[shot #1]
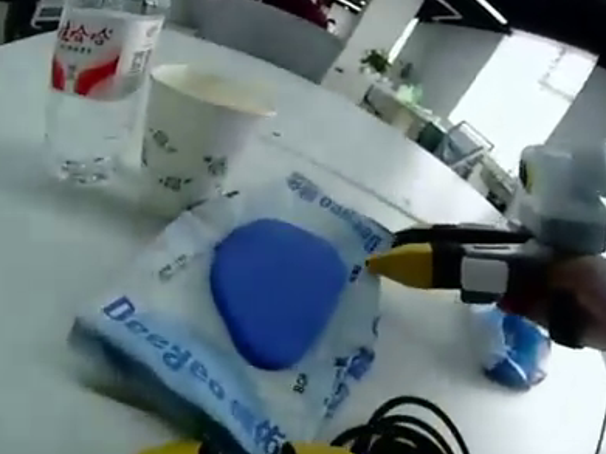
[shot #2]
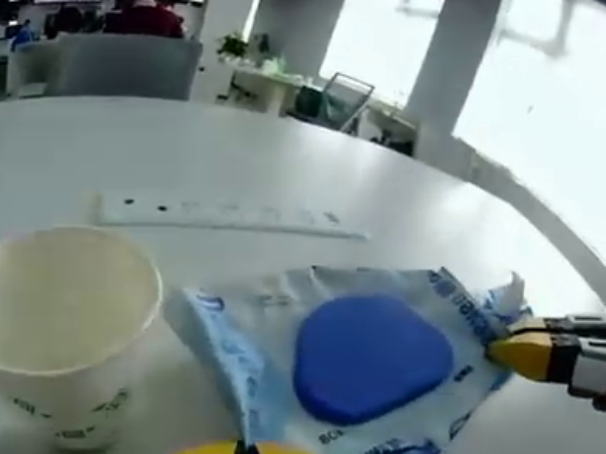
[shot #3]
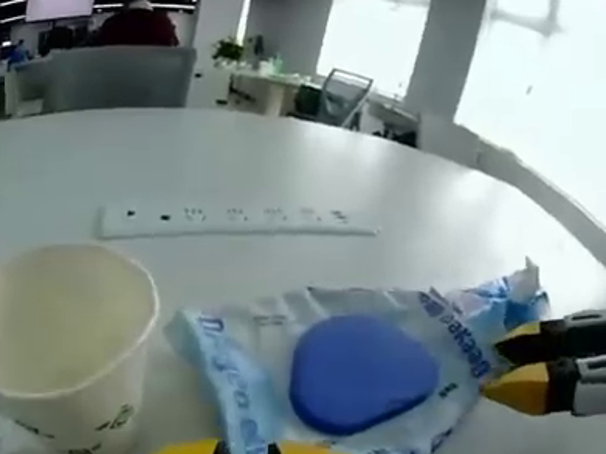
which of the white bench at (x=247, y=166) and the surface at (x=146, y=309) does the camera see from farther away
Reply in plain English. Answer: The white bench at (x=247, y=166) lies farther out.
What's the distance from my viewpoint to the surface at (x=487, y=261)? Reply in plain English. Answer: It's about 406 mm away.
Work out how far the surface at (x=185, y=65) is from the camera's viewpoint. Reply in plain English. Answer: Roughly 816 mm from the viewpoint.
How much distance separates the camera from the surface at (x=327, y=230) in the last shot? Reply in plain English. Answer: Estimated at 348 mm.
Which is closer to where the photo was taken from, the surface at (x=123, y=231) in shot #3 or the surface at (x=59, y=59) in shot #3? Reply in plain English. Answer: Pretty sure it's the surface at (x=123, y=231) in shot #3.
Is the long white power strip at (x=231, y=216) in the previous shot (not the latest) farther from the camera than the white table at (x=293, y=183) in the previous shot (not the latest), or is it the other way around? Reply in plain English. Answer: The white table.
